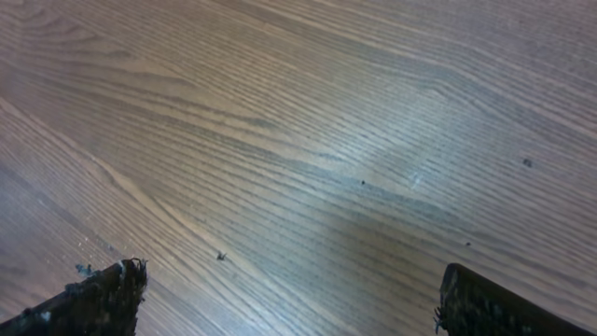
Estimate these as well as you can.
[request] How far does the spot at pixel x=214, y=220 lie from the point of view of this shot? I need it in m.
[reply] 0.288 meters.
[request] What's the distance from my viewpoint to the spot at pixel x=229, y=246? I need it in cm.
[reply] About 28.3 centimeters.
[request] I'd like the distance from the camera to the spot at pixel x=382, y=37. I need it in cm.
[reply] Depth: 25.4 centimeters.
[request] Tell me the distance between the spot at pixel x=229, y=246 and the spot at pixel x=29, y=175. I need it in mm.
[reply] About 275 millimeters.
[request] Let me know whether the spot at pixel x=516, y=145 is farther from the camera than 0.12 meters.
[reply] Yes
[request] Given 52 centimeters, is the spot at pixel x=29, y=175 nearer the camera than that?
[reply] Yes
